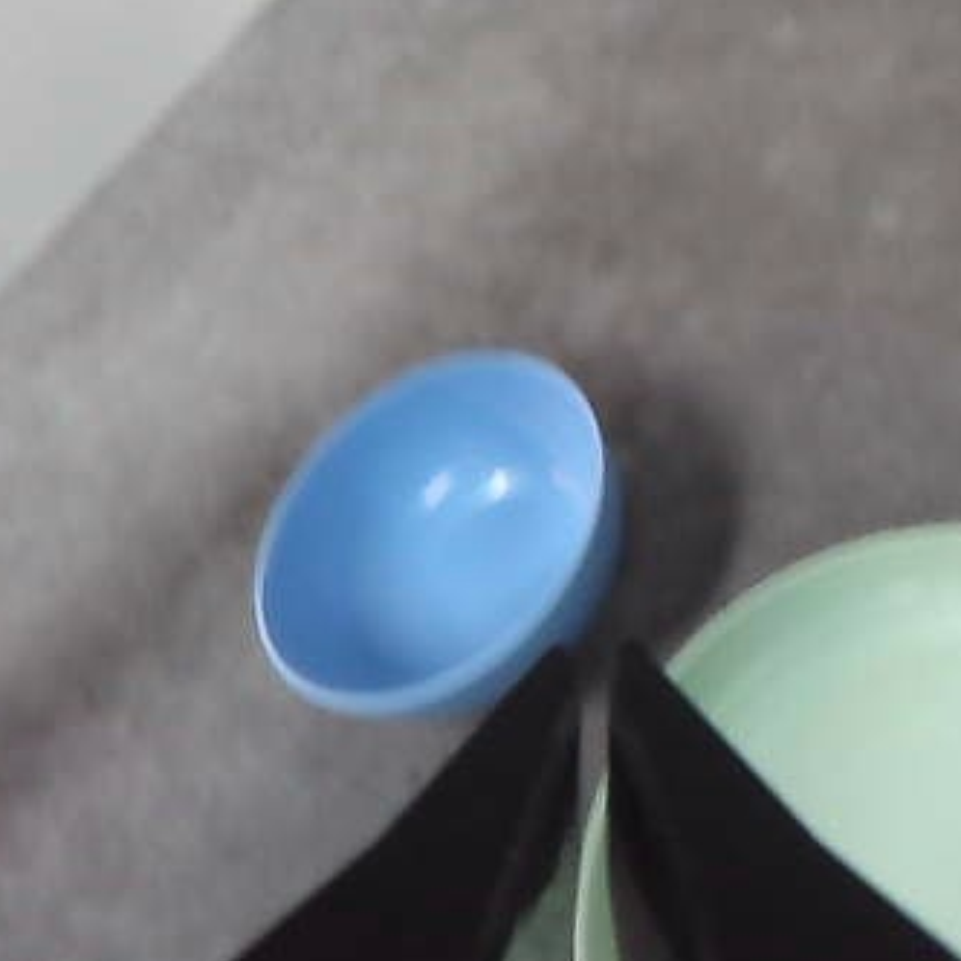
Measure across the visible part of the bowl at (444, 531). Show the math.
True size ≈ 13.1 cm
Edge pixels: (275, 668), (596, 420)
Size in the image = √((596 − 275)² + (668 − 420)²) = 406 px
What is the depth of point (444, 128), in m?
0.662
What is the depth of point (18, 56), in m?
1.361
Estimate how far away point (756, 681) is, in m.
0.386
